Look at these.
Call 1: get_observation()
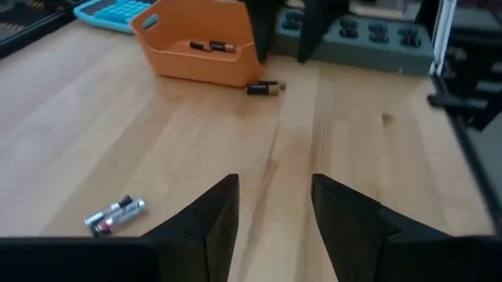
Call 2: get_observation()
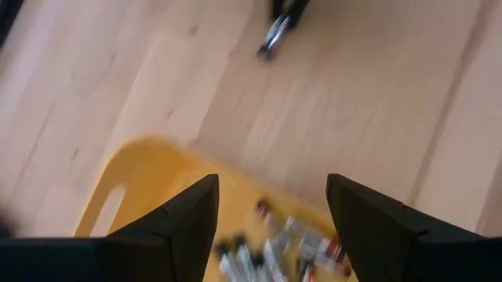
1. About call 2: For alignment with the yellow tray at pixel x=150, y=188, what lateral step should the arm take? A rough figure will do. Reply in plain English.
Roughly 10 centimetres left.
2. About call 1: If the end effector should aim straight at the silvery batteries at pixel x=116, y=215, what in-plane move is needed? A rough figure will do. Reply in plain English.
About 14 centimetres left and 9 centimetres down.
